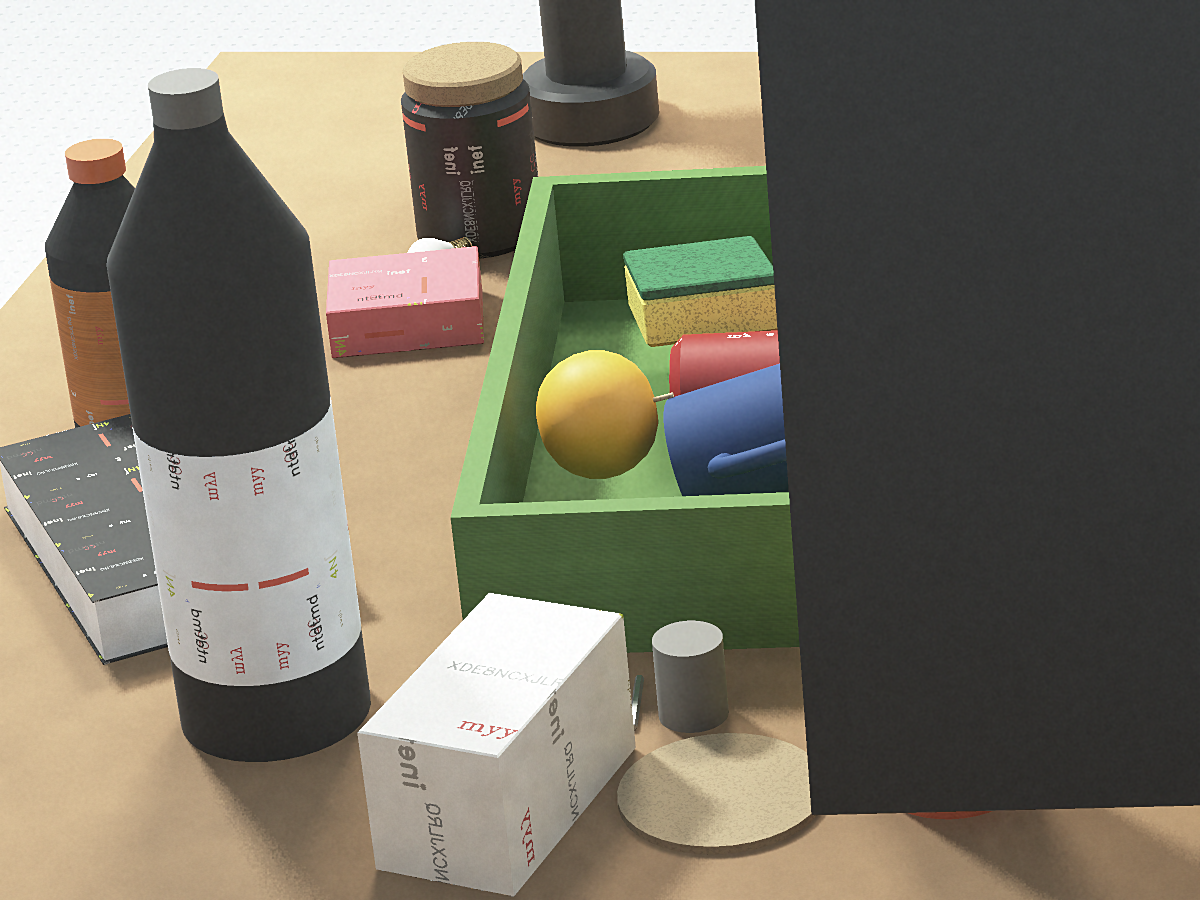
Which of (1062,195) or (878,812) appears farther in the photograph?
(878,812)

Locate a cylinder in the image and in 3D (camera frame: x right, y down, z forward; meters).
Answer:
[690,676], at (0.040, 0.101, 1.598)

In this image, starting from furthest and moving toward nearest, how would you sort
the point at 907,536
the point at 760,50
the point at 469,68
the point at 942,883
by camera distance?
the point at 469,68 → the point at 942,883 → the point at 907,536 → the point at 760,50

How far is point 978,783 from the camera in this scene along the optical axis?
4.515ft

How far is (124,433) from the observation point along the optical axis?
1.85 m

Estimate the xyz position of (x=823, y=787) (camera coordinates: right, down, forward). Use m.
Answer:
(0.086, 0.130, 1.383)

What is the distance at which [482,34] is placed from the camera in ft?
14.07

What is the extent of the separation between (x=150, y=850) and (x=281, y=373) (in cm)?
21.6

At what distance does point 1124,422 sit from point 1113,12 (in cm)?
15.7

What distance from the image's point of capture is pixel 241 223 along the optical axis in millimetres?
1521

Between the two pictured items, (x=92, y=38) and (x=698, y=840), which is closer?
(x=698, y=840)

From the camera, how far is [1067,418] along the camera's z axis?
1.30 metres

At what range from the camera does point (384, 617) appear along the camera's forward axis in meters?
1.73

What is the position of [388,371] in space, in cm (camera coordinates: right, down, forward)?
(-11.6, -4.3, 197.4)

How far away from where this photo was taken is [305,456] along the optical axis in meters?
1.57

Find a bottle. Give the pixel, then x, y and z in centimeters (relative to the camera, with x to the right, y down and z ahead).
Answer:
(236, 442), at (-15.6, -0.3, 154.8)

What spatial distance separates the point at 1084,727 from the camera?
1.36 meters

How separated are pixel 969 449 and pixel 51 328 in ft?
2.89

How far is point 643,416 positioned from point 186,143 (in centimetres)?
32.1
